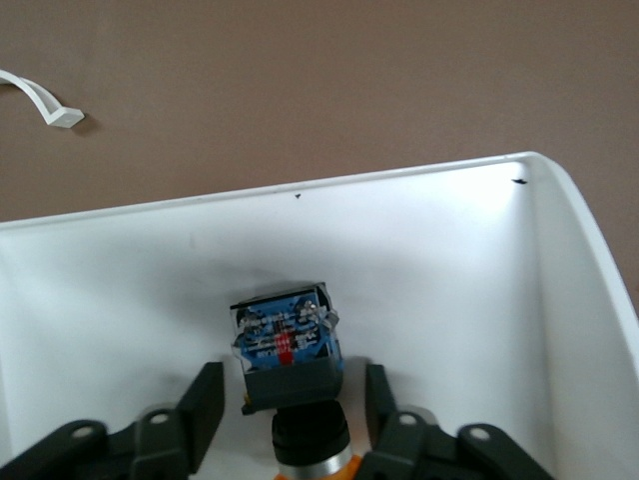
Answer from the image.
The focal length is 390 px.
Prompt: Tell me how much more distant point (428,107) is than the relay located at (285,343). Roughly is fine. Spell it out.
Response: twenty-one centimetres

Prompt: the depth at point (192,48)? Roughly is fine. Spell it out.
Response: thirty-eight centimetres

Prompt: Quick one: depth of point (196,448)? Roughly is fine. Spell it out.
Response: twelve centimetres

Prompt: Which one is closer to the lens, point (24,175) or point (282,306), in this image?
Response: point (282,306)

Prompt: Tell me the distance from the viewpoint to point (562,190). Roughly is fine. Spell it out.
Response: fourteen centimetres

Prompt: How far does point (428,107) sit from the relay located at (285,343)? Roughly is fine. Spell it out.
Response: twenty-nine centimetres

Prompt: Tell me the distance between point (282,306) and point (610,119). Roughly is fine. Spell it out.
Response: thirty-five centimetres

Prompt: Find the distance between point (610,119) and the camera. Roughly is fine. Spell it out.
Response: thirty-four centimetres

